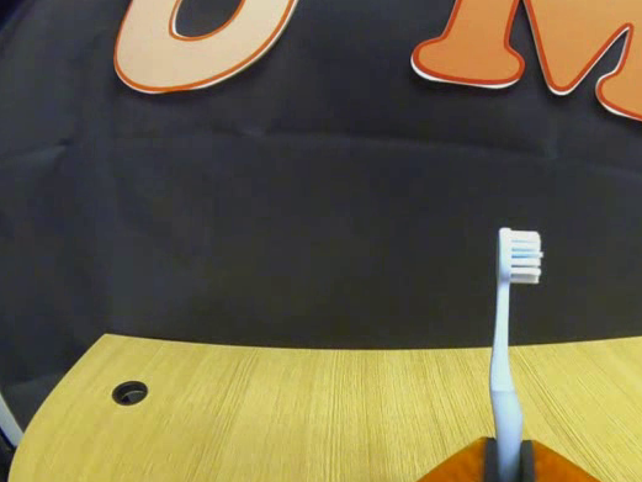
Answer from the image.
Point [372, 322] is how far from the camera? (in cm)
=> The depth is 50.6 centimeters.
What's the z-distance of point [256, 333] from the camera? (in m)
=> Looks like 0.532 meters.
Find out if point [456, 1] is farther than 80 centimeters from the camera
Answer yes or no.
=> No
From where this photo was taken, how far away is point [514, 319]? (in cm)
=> It's roughly 47.9 centimeters from the lens.
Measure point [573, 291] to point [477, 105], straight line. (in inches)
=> My estimate is 12.5 inches.
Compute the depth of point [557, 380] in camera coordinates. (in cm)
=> Looks like 40.1 centimeters.
